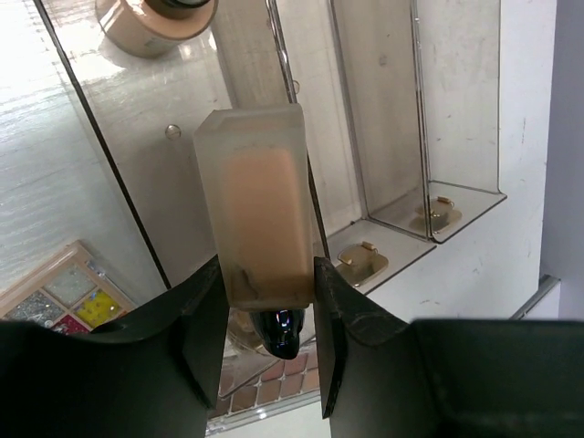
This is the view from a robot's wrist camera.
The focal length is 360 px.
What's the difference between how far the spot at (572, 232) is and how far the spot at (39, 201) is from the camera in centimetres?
32.8 cm.
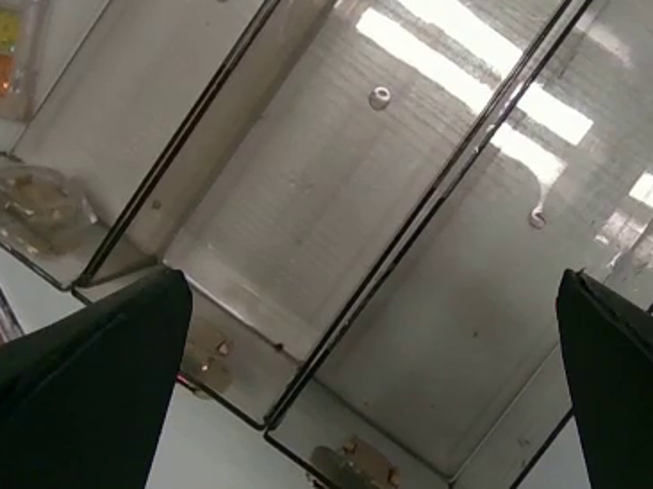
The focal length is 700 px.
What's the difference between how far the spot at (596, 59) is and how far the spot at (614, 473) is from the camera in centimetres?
15.7 cm.
